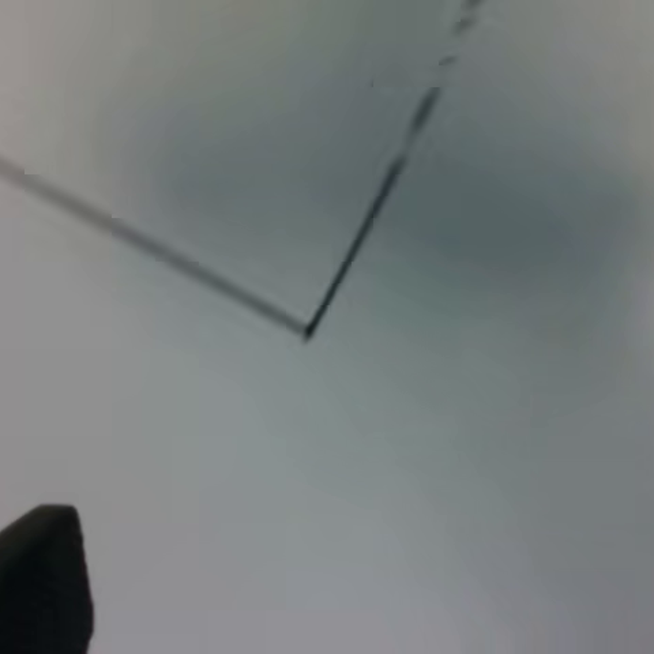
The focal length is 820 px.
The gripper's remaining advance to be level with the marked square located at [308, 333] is 11.0 centimetres.
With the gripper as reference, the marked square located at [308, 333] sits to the left.
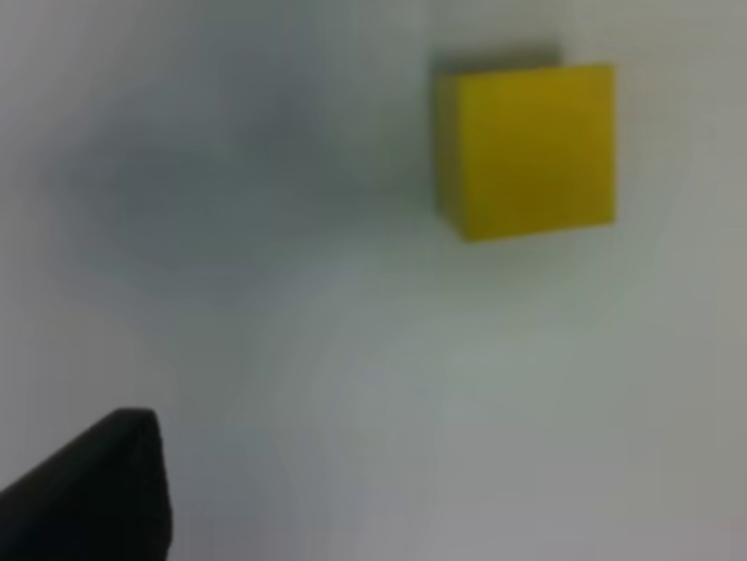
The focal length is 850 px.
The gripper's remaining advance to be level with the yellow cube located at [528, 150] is 8.3 centimetres.
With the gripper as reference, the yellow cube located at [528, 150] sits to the right.
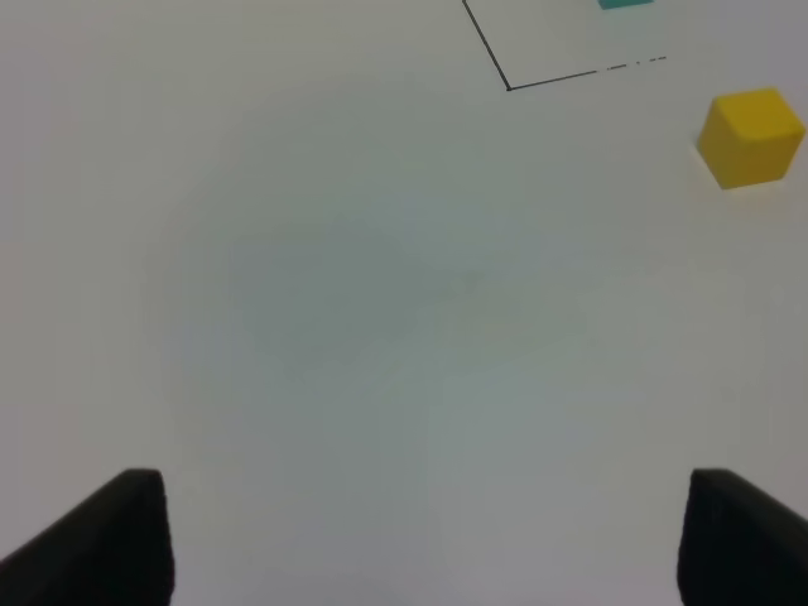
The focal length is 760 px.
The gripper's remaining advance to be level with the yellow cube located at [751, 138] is 33.8 centimetres.
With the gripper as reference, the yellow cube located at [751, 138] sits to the right.
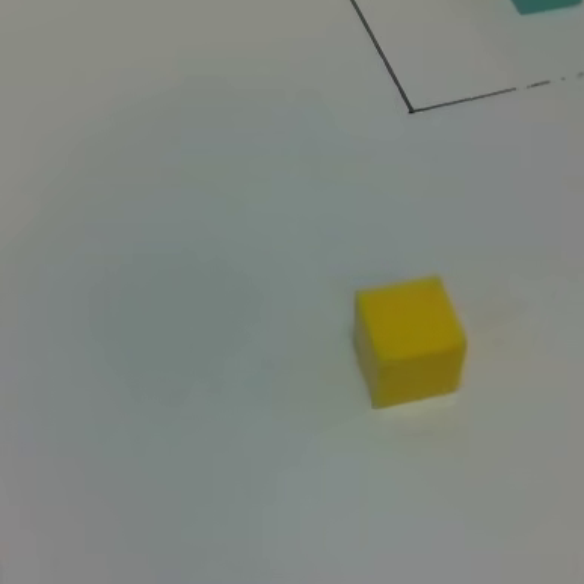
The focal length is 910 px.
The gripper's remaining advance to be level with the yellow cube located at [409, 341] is 23.7 centimetres.
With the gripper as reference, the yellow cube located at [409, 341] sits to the right.
